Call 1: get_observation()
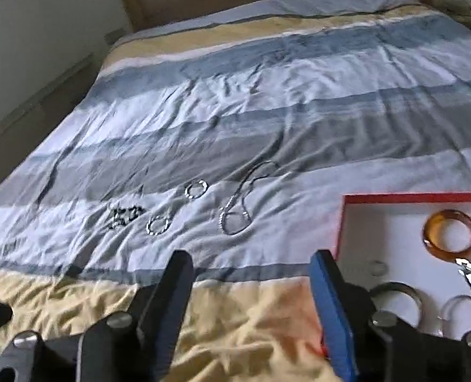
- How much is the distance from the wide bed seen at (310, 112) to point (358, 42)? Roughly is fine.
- I get 51 cm.
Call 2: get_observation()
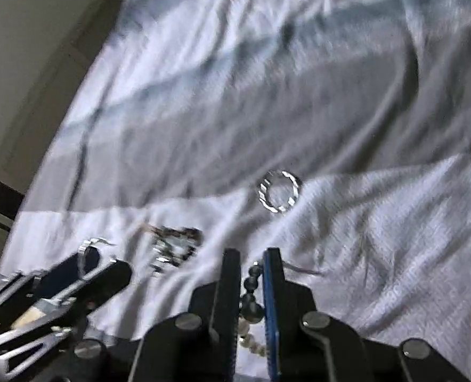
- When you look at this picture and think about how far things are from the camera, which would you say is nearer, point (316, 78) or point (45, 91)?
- Point (316, 78) is closer.
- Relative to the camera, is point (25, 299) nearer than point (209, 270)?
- Yep
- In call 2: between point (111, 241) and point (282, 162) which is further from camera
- Point (111, 241) is farther.
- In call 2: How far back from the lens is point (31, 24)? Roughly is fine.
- Roughly 126 cm.
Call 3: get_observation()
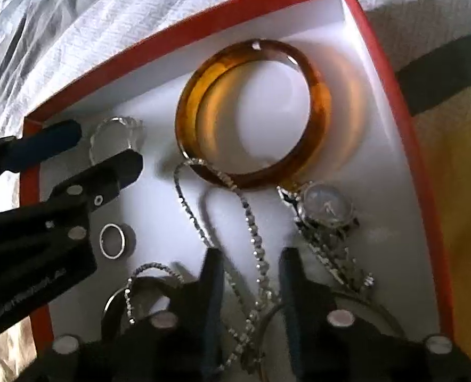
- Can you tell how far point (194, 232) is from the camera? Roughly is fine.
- Maybe 16 cm.
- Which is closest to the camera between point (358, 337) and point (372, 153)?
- The nearer one is point (358, 337).
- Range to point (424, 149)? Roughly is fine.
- I'd say 12 cm.
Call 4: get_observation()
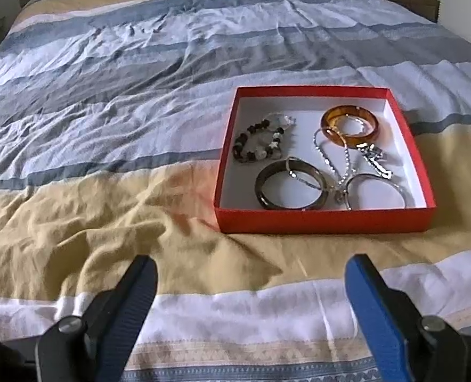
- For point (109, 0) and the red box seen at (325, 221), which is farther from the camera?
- I think point (109, 0).
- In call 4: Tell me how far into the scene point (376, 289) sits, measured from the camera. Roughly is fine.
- Point (376, 289) sits about 9 cm away.
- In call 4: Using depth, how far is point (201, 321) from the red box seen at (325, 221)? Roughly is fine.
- My estimate is 13 cm.
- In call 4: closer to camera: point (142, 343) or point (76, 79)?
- Point (142, 343) is the nearer one.
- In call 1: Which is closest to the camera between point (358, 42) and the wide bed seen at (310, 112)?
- Closer: the wide bed seen at (310, 112)
